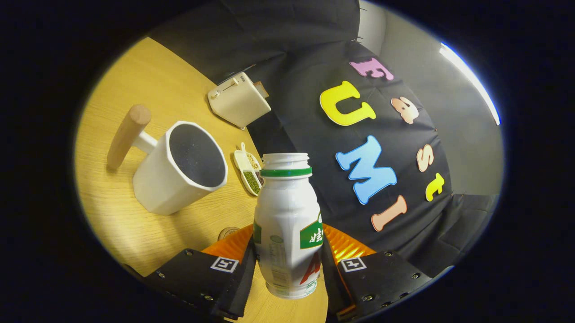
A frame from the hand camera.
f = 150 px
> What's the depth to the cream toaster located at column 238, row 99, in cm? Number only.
40.6
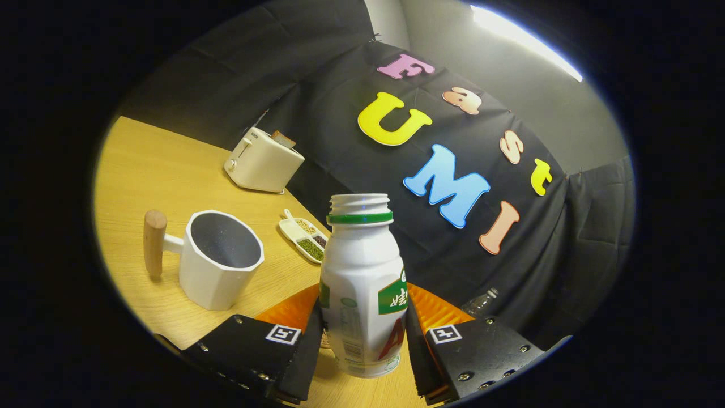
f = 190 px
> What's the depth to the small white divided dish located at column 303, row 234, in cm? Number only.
44.3
